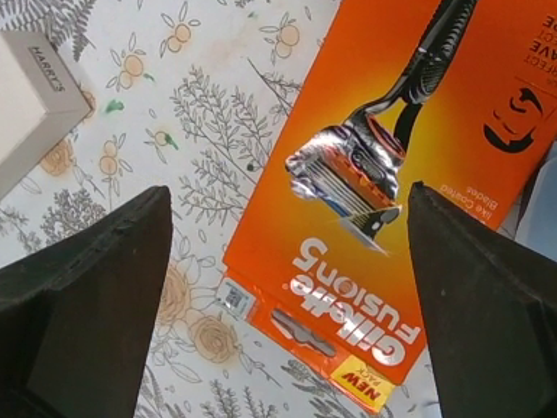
Prompt: Of two statements, 'the slim white razor box at pixel [15, 101] is left of the centre' and 'the slim white razor box at pixel [15, 101] is right of the centre', which is true, the first or the second?
Options: the second | the first
Response: the first

Prompt: Sweeping your eyes across from the right edge, would the slim white razor box at pixel [15, 101] be seen before or after the midpoint?
Options: after | before
Response: after

Prompt: To separate the orange pack from the gripper, is it good advice to move the orange pack toward the camera image's left?
Options: no | yes
Response: no

